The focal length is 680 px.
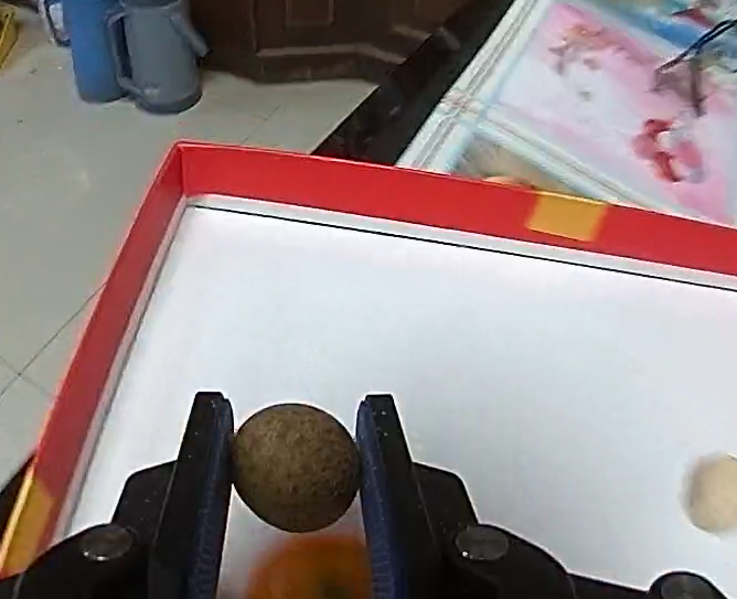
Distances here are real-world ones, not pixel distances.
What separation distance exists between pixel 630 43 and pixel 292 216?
0.793ft

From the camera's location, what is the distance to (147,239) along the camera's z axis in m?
0.20

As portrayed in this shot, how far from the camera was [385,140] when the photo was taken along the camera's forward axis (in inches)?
10.72

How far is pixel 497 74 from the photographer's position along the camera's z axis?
30.5cm

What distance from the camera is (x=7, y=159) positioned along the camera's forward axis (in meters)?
1.36

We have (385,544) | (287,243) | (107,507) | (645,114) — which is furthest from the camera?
(645,114)

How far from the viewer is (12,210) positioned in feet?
4.16

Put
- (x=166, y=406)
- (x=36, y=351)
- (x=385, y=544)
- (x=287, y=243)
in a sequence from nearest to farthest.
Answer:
(x=385, y=544) → (x=166, y=406) → (x=287, y=243) → (x=36, y=351)

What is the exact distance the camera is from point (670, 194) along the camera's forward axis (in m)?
0.28

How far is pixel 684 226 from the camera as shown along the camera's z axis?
219 mm

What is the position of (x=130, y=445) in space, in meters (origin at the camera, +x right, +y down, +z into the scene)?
(-0.064, 0.041, 0.176)

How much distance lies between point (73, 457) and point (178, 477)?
83mm

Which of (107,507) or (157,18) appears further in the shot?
(157,18)

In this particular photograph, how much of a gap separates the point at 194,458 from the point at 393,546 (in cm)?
3.5

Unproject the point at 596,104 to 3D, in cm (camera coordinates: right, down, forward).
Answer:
(11.2, -9.2, 30.9)

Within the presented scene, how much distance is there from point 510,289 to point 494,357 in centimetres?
2.8

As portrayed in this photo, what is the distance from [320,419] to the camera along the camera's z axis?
12.0 centimetres

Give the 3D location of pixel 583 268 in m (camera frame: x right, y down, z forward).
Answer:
(0.076, -0.010, 0.231)

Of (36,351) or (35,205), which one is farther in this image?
(35,205)

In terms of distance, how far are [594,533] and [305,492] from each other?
101mm

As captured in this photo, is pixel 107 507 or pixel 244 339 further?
pixel 244 339

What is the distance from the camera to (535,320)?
0.711 ft

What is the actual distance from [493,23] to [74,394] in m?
0.28
